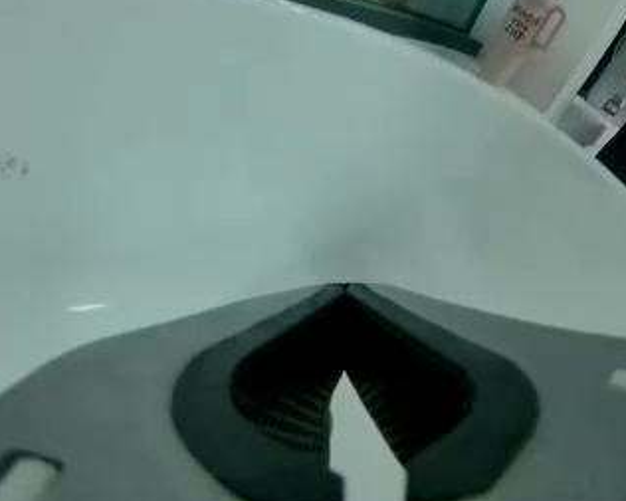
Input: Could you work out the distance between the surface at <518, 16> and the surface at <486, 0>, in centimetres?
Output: 31.3 cm.
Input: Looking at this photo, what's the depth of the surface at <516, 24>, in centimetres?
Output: 41.2 cm.
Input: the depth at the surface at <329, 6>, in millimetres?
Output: 498 mm.
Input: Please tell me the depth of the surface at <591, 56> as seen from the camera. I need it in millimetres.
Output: 404 mm.
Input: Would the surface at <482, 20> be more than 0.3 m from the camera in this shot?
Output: Yes.
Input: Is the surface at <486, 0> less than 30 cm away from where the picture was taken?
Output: No.
